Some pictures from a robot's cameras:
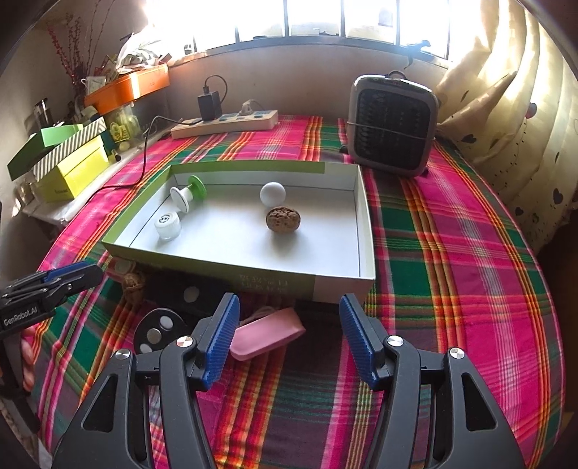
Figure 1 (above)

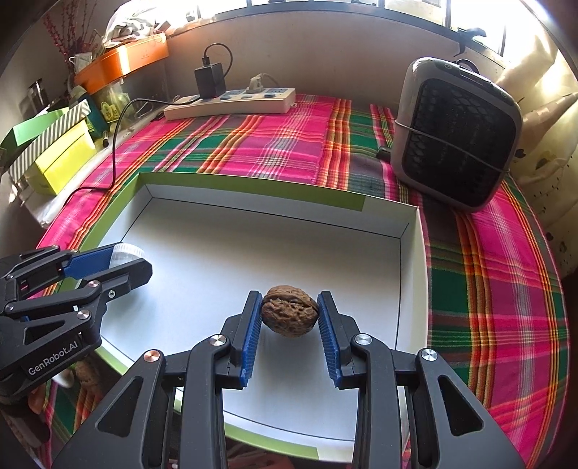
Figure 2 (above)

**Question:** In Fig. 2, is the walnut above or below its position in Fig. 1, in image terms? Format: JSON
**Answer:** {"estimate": "below"}

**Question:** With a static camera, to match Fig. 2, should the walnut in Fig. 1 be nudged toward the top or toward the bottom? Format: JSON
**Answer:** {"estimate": "toward the bottom"}

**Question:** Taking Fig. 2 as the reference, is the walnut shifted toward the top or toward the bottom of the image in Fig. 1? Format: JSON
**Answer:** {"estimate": "toward the top"}

